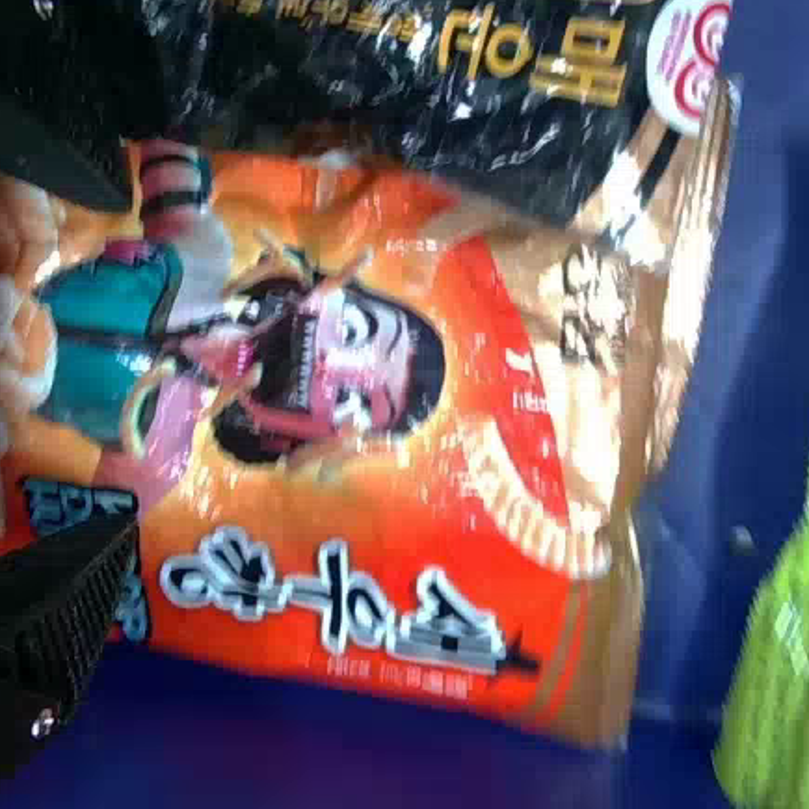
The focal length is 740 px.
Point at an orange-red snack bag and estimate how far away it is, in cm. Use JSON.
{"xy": [374, 404], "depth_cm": 18.5}
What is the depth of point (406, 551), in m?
0.19
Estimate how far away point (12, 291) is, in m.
0.19
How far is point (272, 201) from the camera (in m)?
0.18
